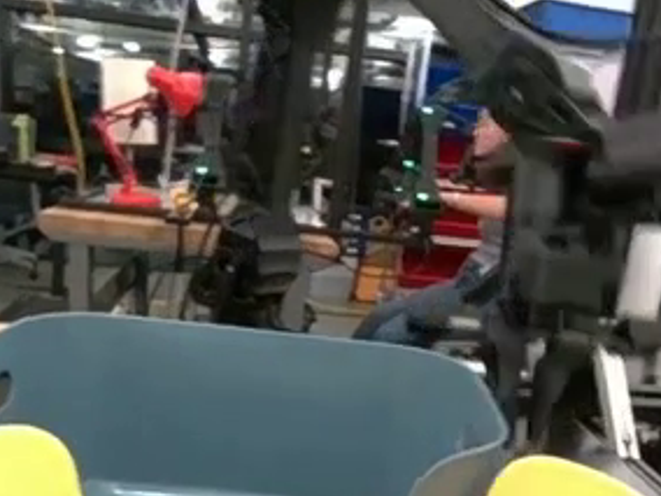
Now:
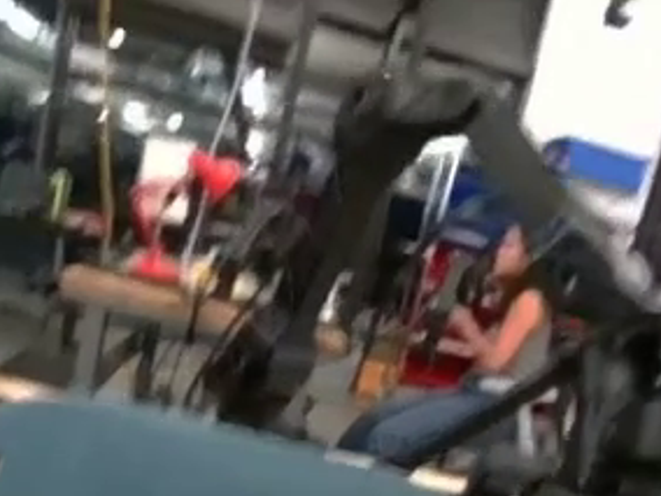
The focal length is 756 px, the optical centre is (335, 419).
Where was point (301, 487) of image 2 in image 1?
[304, 375]
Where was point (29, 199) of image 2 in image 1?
out of view
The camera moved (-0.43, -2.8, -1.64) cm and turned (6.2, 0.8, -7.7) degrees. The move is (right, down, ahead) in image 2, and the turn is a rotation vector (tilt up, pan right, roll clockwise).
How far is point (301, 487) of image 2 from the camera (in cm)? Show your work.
In image 1: (304, 375)
Lens distortion: small
Without the rotation = (304, 375) rotated by (-6.2, -0.8, 7.7) degrees = (294, 452)
Shift in y = 452 − 487 = -35 px
Pixels from centre = 452 − 419 = 33 px
Depth = (focal length × move down − pixels from centre × move ahead) / shift = (756 × (-2.8) − 33 × (-1.64)) / (-35) = (-2116.8 − (-54.12)) / (-35) = -2062.68 / (-35) = 58.9 cm
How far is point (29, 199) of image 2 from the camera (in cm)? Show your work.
In image 1: out of view, so can't triangulate
Estimated depth ≈ 392.4 cm
